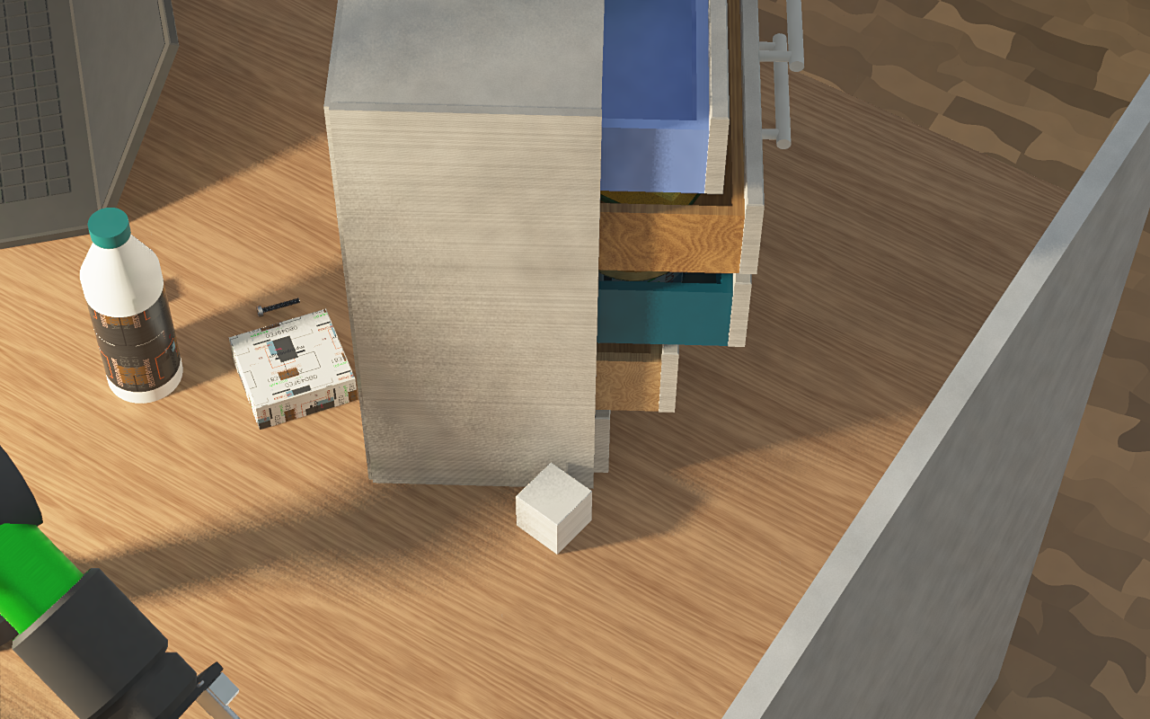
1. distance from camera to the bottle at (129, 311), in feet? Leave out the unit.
6
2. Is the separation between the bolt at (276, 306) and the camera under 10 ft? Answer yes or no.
Yes
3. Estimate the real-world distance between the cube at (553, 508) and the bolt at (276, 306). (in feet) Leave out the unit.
1
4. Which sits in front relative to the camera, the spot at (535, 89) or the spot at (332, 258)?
spot at (535, 89)
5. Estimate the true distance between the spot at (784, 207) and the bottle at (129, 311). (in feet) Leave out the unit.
2
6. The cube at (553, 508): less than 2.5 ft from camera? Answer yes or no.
No
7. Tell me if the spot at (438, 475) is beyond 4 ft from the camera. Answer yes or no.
Yes
